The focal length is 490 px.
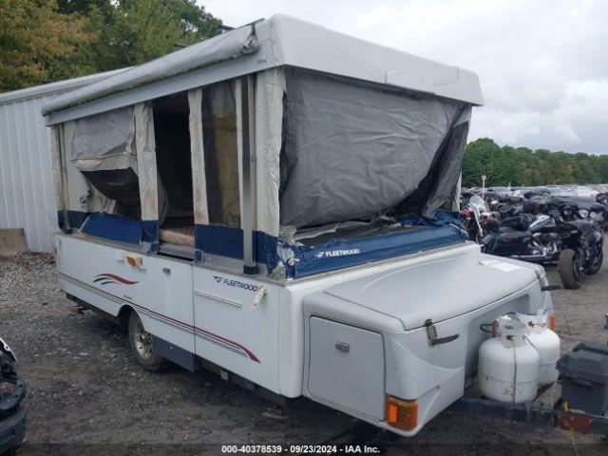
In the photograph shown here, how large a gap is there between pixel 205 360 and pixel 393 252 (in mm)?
1636

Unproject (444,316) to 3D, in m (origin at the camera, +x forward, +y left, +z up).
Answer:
(2.71, -0.77, -0.49)

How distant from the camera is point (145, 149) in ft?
13.4

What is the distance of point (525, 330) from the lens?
295 cm

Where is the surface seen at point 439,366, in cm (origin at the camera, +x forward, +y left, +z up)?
(266, -73, -75)

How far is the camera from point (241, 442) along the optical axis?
340 cm

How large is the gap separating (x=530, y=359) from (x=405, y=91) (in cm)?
206

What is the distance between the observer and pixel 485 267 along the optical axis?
12.2ft

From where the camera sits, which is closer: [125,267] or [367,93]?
[367,93]

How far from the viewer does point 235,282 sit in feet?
10.7

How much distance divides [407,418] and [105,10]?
19911mm

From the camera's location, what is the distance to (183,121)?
18.6ft

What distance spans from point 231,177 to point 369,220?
141cm

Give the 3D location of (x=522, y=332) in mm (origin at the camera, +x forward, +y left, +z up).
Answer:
(2842, -1265, -601)

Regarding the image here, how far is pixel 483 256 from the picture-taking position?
4238mm

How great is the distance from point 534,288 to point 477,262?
0.49 meters

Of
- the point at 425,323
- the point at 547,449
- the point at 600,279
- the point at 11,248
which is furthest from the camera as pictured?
the point at 11,248

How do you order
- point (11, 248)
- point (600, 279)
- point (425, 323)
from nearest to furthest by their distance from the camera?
point (425, 323) < point (600, 279) < point (11, 248)

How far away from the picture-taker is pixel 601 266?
9.08 metres

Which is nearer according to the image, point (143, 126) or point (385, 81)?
point (385, 81)

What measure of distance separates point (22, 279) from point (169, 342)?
5816 mm

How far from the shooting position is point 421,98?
12.7ft
